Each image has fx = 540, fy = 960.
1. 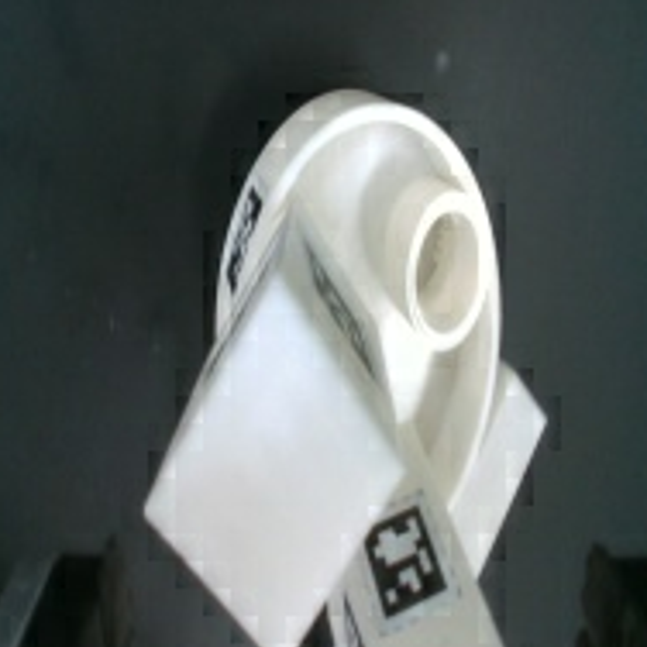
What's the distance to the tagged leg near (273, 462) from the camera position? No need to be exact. 10 centimeters
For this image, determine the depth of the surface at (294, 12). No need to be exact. 19 centimeters
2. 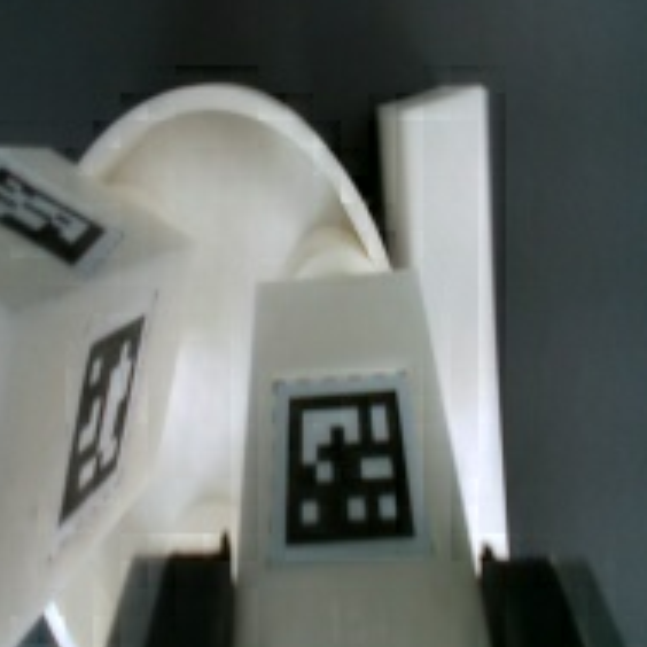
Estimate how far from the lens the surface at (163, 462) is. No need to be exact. 13 centimeters
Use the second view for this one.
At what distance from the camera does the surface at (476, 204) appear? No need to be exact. 13 centimeters
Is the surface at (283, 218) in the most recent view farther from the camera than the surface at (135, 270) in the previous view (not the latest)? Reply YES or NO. NO
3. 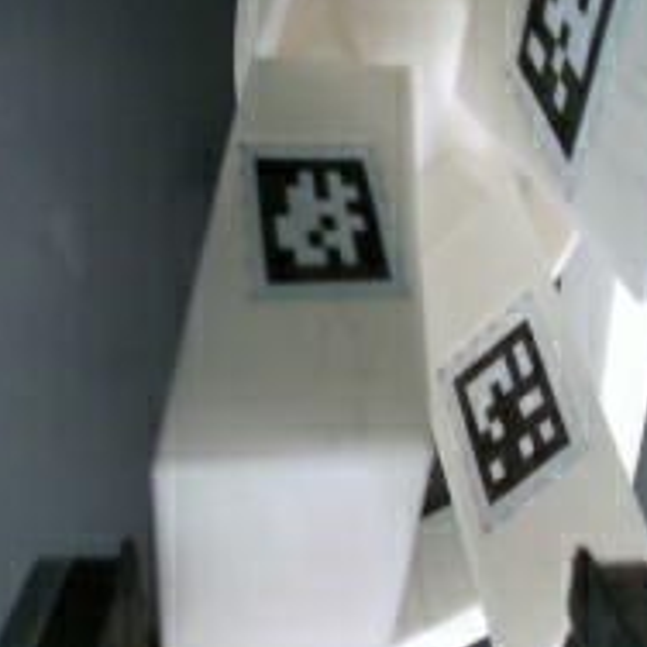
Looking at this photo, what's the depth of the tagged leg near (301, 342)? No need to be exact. 7 centimeters
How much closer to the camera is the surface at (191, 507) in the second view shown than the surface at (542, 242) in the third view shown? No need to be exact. 3 centimeters
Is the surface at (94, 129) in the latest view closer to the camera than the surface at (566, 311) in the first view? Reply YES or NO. YES
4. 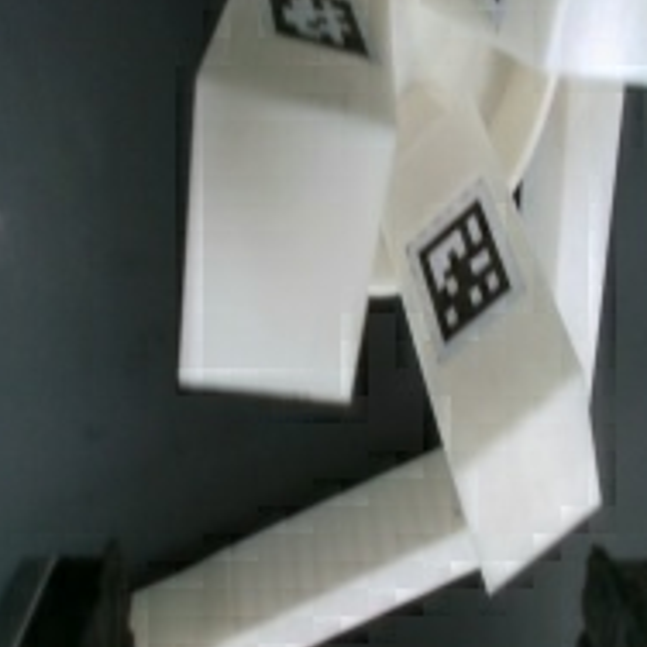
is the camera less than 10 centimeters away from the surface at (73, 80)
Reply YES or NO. NO
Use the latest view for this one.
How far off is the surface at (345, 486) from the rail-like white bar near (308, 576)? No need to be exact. 3 centimeters
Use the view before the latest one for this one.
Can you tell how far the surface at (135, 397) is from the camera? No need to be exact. 20 centimeters
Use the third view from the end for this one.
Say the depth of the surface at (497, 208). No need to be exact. 17 centimeters
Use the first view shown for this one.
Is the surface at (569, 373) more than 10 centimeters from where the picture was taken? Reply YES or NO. YES
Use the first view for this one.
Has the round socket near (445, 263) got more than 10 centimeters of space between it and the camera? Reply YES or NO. YES
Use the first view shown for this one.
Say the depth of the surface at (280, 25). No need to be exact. 19 centimeters
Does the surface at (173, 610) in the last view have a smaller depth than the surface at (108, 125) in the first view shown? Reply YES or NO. NO
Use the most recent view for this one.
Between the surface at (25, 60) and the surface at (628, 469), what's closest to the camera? The surface at (25, 60)
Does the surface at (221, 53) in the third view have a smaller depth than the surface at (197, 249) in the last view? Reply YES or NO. NO
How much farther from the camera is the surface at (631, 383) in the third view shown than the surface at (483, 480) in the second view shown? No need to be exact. 5 centimeters
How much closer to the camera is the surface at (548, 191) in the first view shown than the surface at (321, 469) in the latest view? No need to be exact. 4 centimeters
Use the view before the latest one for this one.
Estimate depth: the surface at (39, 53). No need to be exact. 14 centimeters
